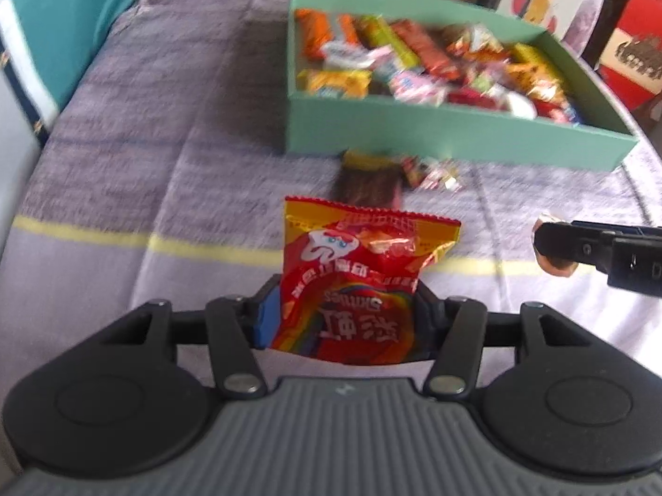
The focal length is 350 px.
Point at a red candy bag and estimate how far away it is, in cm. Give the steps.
Pixel: (352, 262)
Edges: (353, 364), (373, 208)
Size in pixels = sqrt((373 - 353)**2 + (364 - 208)**2) = 157 px
Real size ~ 6.7 cm
Depth = focal length * real size / size in pixels = 350 * 6.7 / 157 = 14.9 cm
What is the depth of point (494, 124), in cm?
24.9
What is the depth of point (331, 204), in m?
0.15
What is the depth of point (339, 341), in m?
0.13
